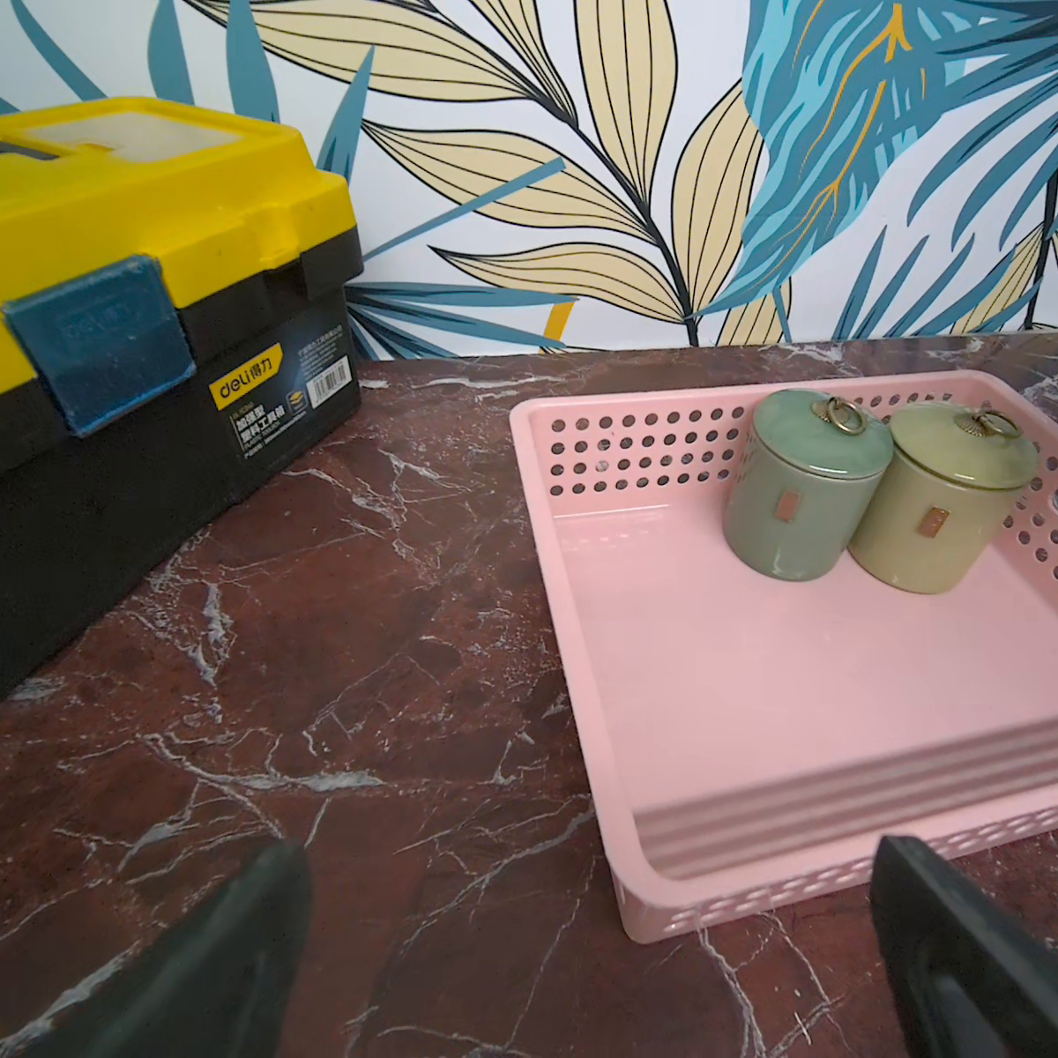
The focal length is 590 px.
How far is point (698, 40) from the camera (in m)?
0.467
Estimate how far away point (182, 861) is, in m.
0.245
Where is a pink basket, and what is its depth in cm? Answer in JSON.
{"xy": [798, 718], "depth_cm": 31.0}
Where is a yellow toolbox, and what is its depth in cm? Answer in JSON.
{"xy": [46, 332], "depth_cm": 24.3}
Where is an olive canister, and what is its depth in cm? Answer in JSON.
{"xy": [815, 457], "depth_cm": 32.3}
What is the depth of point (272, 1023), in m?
0.084
